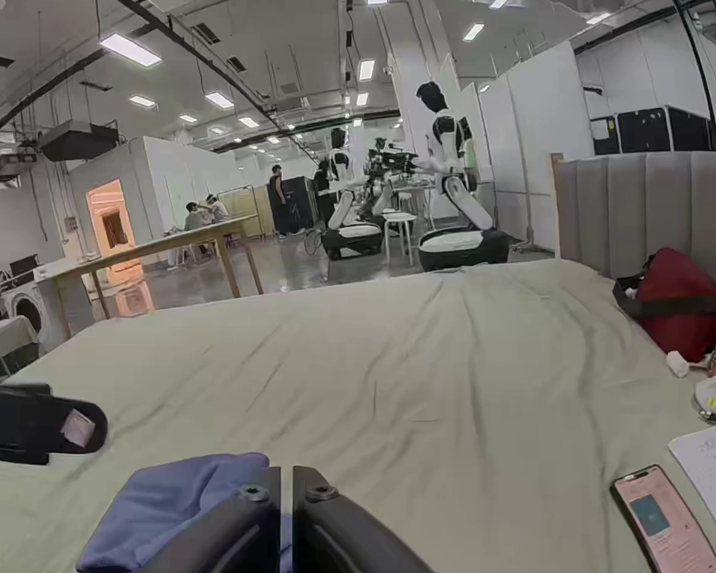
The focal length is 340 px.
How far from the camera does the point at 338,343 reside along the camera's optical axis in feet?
2.358

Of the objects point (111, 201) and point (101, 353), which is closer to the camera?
point (101, 353)

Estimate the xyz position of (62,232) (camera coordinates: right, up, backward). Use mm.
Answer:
(-6526, 1477, -5700)

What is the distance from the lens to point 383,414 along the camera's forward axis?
457mm

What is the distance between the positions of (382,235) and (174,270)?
4.584m

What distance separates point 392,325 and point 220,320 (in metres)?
0.546

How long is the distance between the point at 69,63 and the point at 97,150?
2.244 meters

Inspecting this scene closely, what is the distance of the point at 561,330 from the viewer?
62.2cm

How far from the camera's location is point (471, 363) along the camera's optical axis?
56.4 cm

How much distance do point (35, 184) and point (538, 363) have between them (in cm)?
925.2

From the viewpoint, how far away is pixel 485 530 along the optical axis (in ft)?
0.839

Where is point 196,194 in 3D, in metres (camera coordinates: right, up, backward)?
(-3.773, 2.311, -7.450)

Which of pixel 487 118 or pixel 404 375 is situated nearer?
pixel 404 375

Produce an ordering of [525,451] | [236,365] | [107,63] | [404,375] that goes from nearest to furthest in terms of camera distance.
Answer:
[525,451] < [404,375] < [236,365] < [107,63]

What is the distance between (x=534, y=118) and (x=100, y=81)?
8897 mm

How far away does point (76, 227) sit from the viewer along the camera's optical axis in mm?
6110

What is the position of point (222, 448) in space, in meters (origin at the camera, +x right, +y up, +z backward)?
(-0.180, -0.222, -0.407)

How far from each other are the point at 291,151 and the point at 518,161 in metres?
5.827

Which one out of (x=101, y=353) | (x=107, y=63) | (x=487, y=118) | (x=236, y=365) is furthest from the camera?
(x=107, y=63)

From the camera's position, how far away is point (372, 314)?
2.846 feet

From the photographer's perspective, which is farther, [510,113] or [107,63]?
[107,63]

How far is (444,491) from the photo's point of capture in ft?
1.023

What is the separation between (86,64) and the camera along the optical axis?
10.296 ft
